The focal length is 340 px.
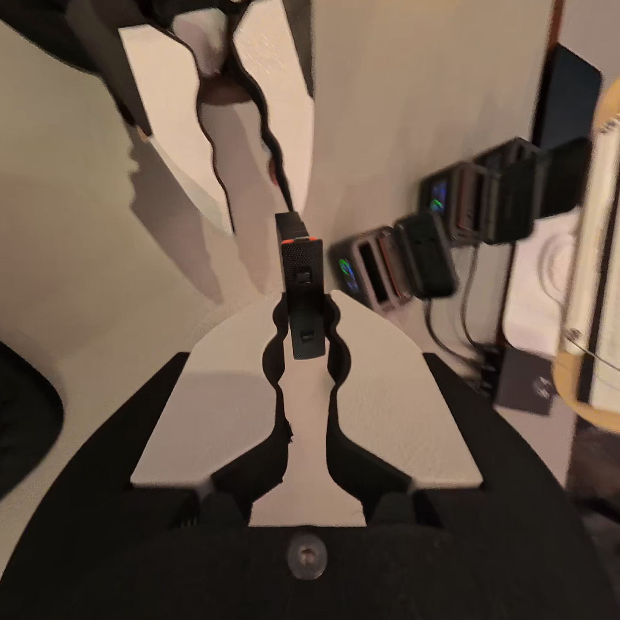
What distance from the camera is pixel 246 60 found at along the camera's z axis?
6.23 inches

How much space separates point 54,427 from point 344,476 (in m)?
0.27

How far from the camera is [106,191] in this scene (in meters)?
0.26

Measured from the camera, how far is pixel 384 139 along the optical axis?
0.35 metres

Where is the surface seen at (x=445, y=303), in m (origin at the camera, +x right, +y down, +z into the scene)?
(0.152, -0.008, 0.388)

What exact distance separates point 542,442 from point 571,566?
1.663 ft

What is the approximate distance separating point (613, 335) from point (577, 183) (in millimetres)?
147

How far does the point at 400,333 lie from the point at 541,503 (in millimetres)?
53

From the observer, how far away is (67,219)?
0.26 meters

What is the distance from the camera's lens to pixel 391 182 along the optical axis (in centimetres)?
35.7

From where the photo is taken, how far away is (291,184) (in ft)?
0.59

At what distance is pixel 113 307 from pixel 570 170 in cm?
43.7

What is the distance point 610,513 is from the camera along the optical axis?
59.17 inches

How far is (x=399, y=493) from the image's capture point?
63mm

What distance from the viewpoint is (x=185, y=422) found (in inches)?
2.89

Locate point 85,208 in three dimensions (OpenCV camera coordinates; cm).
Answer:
(-17.1, -7.7, 25.9)

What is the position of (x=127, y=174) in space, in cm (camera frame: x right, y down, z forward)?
(-14.4, -10.6, 26.9)
